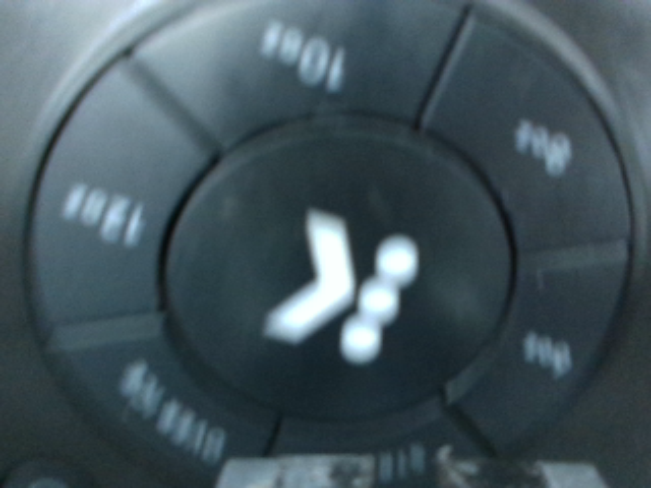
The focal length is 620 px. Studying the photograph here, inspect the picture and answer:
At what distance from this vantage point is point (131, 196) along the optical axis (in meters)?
0.063

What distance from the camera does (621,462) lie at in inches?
3.27

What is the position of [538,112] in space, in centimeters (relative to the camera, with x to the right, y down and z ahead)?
(2.0, -1.3, 6.3)

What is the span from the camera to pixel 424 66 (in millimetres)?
60

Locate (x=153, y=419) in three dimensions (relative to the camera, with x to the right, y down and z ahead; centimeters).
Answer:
(-2.2, 2.1, 7.4)

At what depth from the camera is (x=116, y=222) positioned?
0.064 meters

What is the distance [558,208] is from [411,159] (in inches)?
0.68

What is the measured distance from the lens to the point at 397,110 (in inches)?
2.42

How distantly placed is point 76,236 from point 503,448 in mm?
57

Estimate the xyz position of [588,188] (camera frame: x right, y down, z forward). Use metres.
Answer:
(0.027, -0.006, 0.067)

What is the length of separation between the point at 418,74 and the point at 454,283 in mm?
24

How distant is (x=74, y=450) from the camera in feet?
0.247

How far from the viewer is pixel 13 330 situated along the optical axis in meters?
0.068

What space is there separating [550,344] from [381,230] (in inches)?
1.01

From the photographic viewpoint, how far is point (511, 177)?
0.065 metres

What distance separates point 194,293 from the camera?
2.66 inches

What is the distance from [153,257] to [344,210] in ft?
0.068
